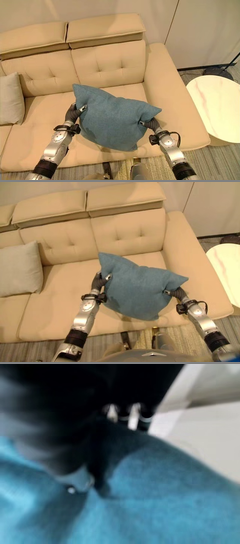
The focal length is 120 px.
Pixel (184, 498) lies at roughly 9.6 cm from the camera.
distance from pixel (194, 479) to pixel (150, 447) is roughly 4.5 cm
From where the picture was taken, pixel (194, 479) is about 10.1 cm away.
From the viewpoint of this photo, pixel (159, 526) is 8.9 cm away.
Looking through the camera, pixel (167, 467) is about 10.5 cm away.
Seen from the camera, pixel (39, 503) lies at a depth of 10.1 cm.
The camera sees pixel (25, 476) at a depth of 10.5 cm.
The z-distance from the camera to pixel (150, 447) is 11.0 cm.
